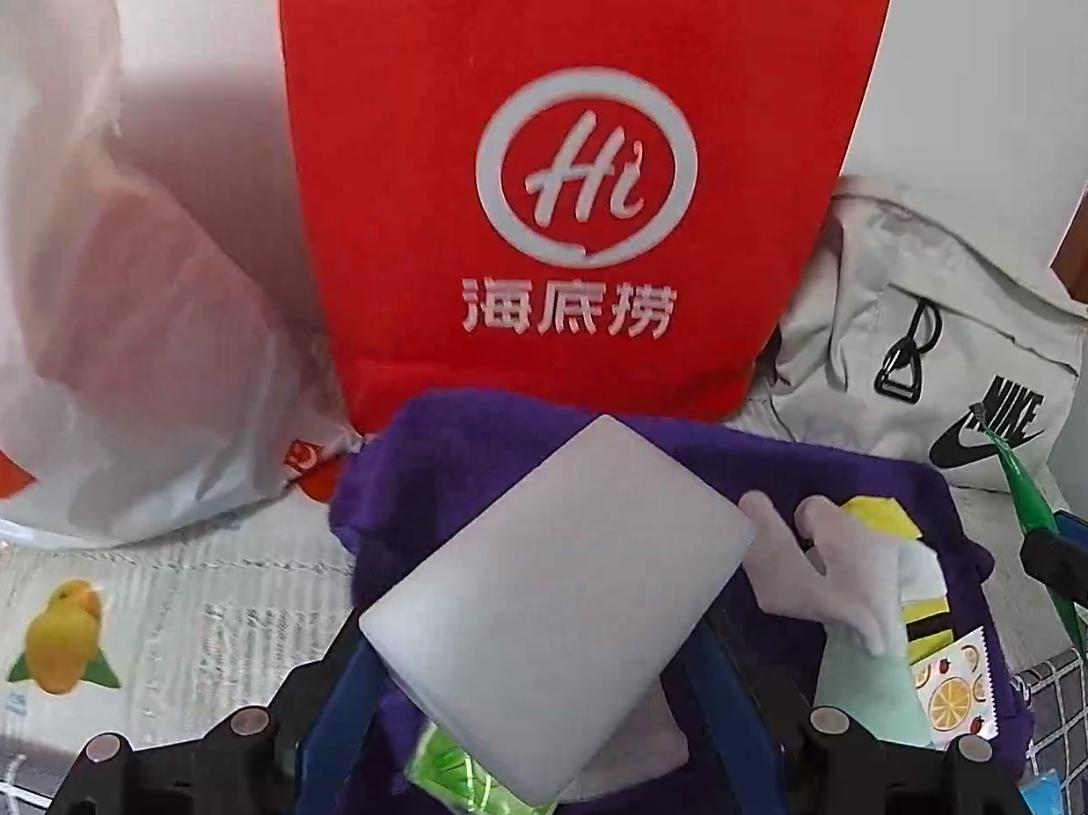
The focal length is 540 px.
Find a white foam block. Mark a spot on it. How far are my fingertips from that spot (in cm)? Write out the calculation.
Where the fingertips would meet: pixel (537, 615), depth ≈ 13.1 cm
White foam block: pixel (544, 619), depth ≈ 10.0 cm
Ahead = object depth - fingertip depth = 10.0 - 13.1 = -3.1 cm
Right of the fingertips ≈ 0.1 cm
Down from the fingertips ≈ -0.7 cm
Straight-line distance = sqrt(ahead^2 + right^2 + down^2) = sqrt((-3.1)^2 + 0.1^2 + (-0.7)^2) = 3.2 cm
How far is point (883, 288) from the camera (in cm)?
25.5
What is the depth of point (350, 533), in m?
0.205
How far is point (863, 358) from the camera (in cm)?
27.2
